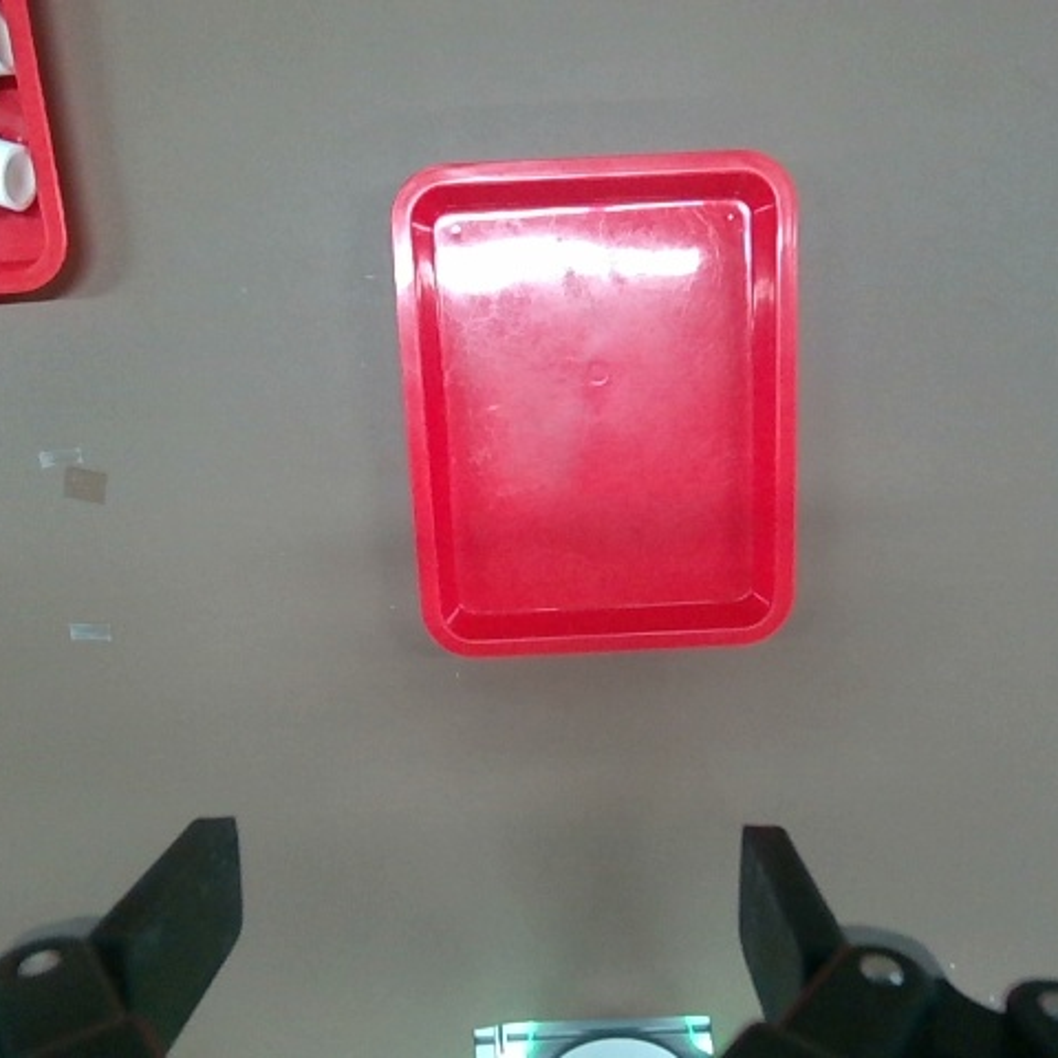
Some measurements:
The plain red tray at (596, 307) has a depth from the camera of 58.9 centimetres.
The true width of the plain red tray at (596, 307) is 26.0 centimetres.
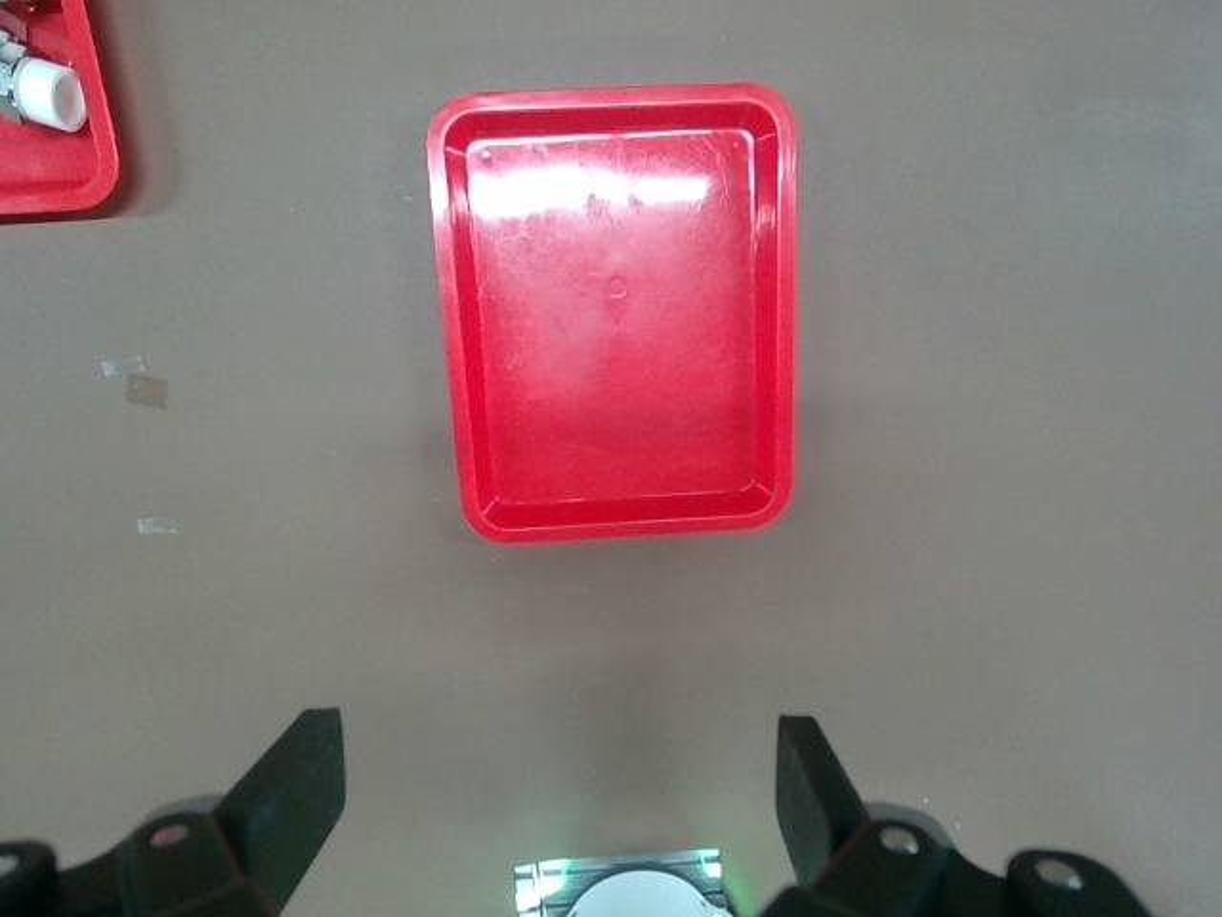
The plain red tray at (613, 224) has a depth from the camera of 56.3 centimetres.
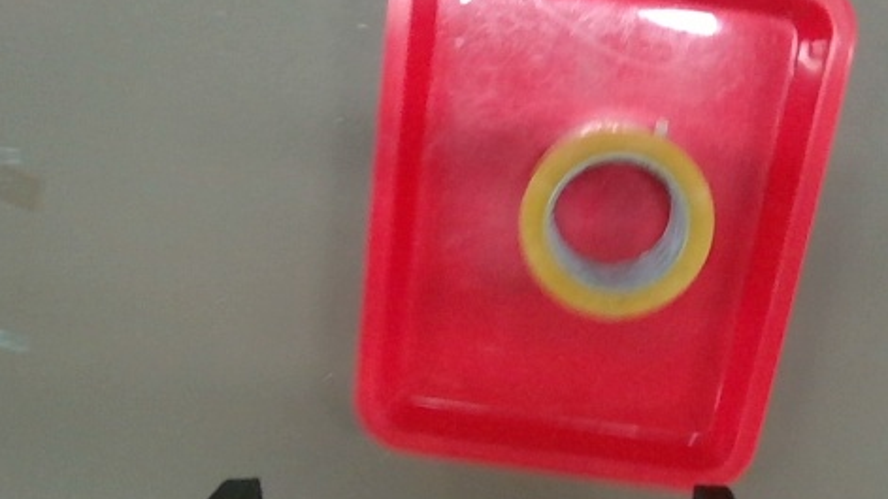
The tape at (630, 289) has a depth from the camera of 43.2 centimetres.
